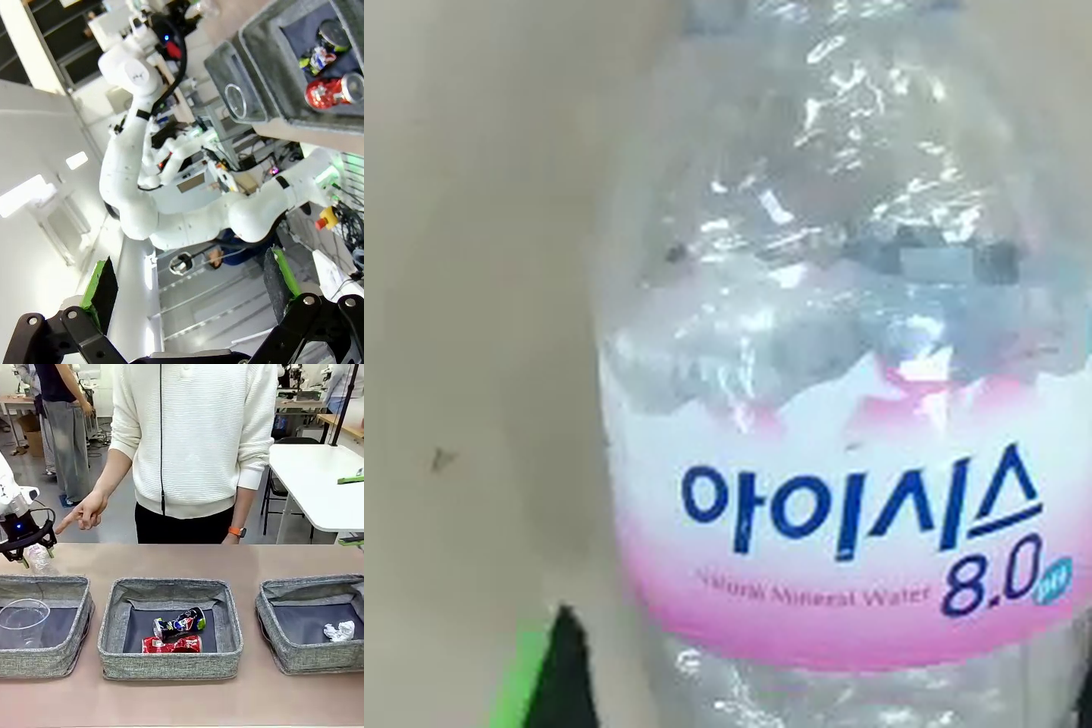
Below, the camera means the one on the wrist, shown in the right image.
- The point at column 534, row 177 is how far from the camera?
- 0.152 m.
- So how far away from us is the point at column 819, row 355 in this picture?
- 0.109 m.
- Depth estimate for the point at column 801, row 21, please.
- 0.109 m.
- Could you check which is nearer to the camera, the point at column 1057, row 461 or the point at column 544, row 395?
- The point at column 1057, row 461.
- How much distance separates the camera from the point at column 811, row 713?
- 0.126 m.
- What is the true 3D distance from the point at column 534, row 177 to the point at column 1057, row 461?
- 0.077 m.
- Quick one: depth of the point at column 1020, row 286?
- 0.111 m.
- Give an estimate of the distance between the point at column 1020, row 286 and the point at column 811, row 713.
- 0.051 m.
